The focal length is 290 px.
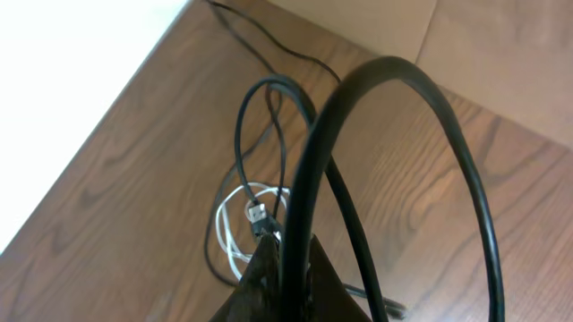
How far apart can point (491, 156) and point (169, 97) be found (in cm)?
49.7

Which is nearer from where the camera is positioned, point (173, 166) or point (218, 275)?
point (218, 275)

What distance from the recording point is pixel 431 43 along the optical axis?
346 millimetres

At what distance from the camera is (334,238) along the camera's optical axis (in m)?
0.391

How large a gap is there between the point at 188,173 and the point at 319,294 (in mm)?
437

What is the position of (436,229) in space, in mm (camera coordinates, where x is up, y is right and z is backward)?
(-88, 192, -363)

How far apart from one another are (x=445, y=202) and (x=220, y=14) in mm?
472

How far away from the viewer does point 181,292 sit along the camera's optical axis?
428 millimetres

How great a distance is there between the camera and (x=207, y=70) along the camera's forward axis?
500 mm

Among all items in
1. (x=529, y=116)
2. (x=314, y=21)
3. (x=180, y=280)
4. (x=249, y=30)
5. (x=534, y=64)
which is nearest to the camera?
(x=534, y=64)

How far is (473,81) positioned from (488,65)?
4.2 centimetres

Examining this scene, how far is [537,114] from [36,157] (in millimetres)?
718

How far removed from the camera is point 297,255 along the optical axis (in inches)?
2.88

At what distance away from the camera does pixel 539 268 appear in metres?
0.330

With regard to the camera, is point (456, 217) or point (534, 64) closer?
point (534, 64)

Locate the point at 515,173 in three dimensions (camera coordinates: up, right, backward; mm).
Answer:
(-18, 286, -355)

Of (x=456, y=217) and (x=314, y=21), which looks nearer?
(x=456, y=217)

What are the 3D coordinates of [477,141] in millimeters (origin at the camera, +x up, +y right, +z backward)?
(23, 251, -373)

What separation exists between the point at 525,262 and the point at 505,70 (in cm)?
22.1

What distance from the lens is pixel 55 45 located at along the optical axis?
408 mm

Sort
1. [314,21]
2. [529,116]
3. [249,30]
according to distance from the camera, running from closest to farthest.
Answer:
1. [529,116]
2. [314,21]
3. [249,30]

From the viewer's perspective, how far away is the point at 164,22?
20.68 inches

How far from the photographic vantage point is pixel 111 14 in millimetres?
445
